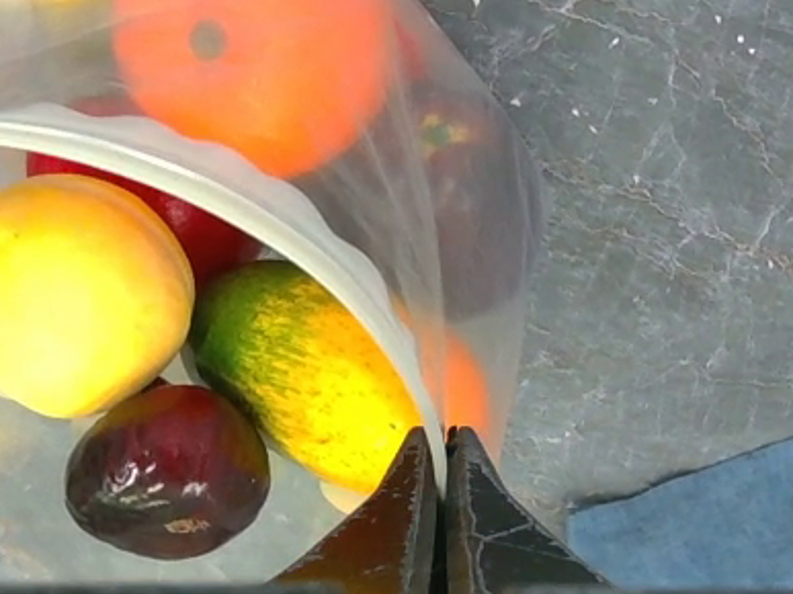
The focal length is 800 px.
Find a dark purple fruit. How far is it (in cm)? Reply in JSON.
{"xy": [169, 476], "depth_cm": 19.9}
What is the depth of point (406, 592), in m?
0.076
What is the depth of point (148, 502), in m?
0.199
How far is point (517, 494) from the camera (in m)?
0.395
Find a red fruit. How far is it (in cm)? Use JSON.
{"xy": [214, 246], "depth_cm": 22.2}
